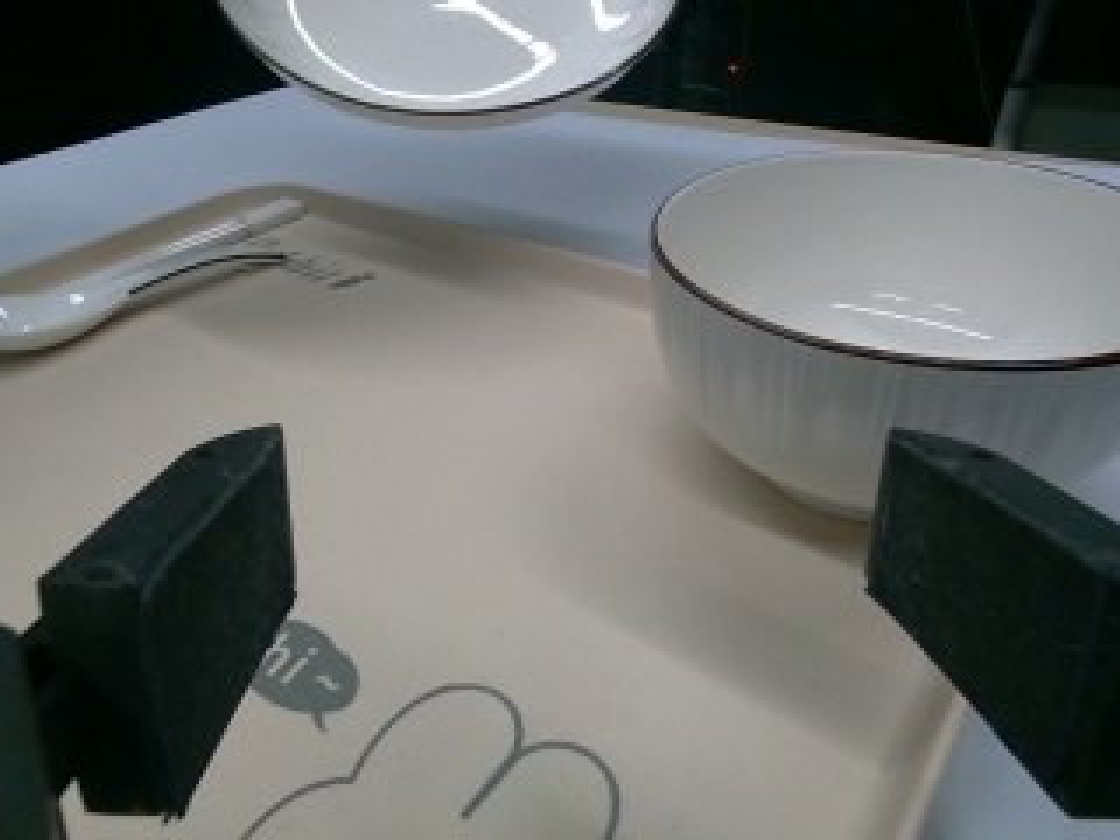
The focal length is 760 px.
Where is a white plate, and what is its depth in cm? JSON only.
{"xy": [418, 61], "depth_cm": 31.3}
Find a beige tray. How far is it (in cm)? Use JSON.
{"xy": [582, 603], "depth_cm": 17.3}
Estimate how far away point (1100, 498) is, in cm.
18.9
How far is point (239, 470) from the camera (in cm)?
7.9
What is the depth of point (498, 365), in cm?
25.9
